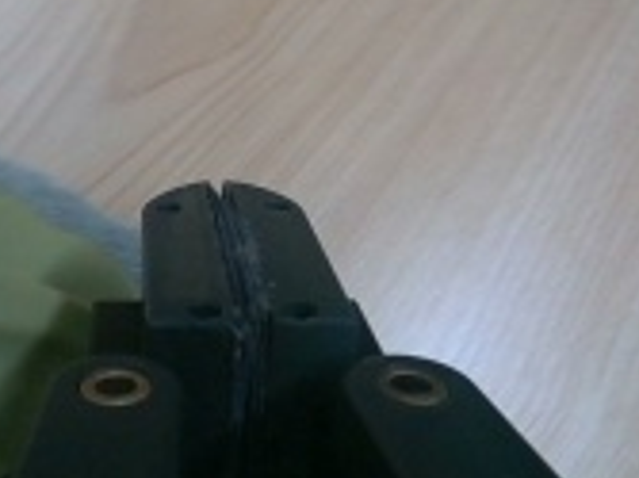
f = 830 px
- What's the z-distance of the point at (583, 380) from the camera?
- 171 millimeters
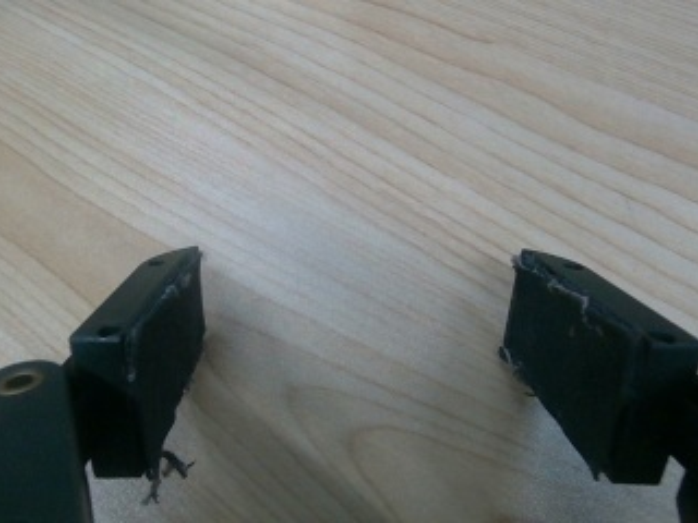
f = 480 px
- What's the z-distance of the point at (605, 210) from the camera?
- 129 millimeters
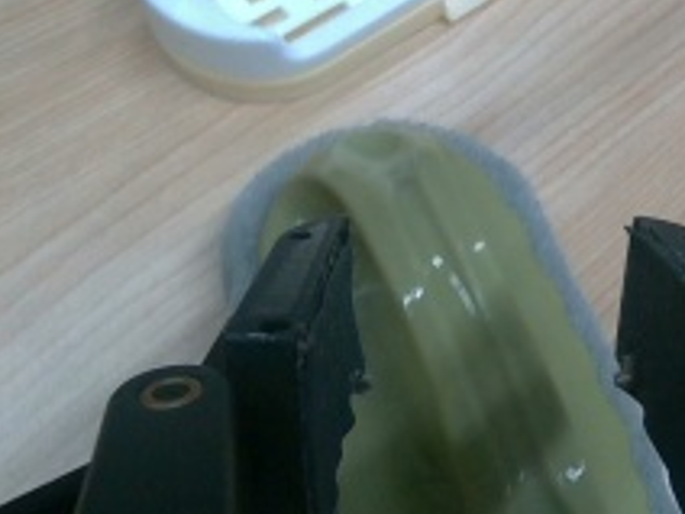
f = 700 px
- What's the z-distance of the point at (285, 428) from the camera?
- 75 millimeters
